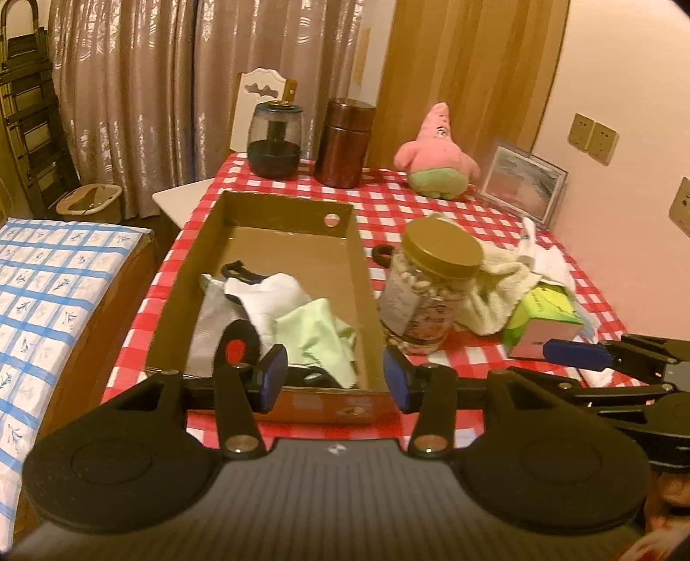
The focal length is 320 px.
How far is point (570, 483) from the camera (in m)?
0.04
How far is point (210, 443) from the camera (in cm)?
24.2
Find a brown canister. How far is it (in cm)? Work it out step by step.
Pixel: (345, 142)
Edges: (320, 139), (367, 148)
Size in the image = sqrt((367 - 320)^2 + (148 - 139)^2) = 48 px
Physical size: about 10.4 cm
Depth = focal length * physical size / size in the image = 320 * 10.4 / 48 = 69.3 cm
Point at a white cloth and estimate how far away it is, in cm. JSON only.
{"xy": [267, 293], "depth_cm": 32.6}
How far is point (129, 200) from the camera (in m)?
1.66
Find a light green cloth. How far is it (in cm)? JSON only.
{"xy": [319, 336], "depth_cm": 31.6}
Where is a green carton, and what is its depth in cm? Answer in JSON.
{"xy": [543, 315], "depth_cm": 32.8}
